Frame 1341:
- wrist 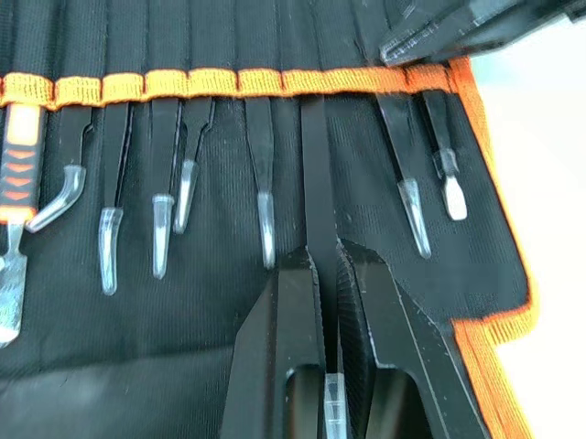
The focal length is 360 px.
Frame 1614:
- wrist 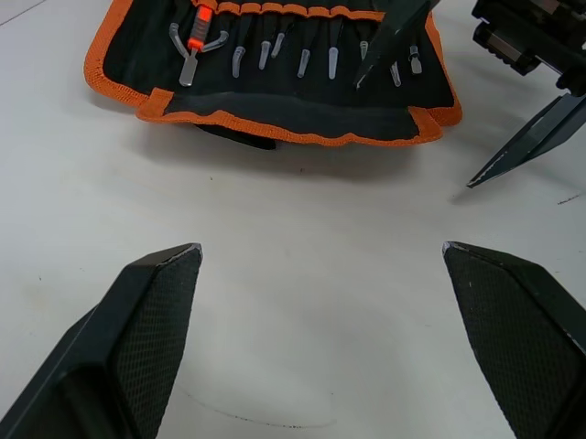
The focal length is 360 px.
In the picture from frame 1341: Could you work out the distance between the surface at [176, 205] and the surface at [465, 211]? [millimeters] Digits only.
97
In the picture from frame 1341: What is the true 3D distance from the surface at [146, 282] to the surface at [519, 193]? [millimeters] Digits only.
139
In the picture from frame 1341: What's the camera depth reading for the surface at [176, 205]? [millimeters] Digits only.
113
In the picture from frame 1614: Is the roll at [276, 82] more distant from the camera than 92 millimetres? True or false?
true
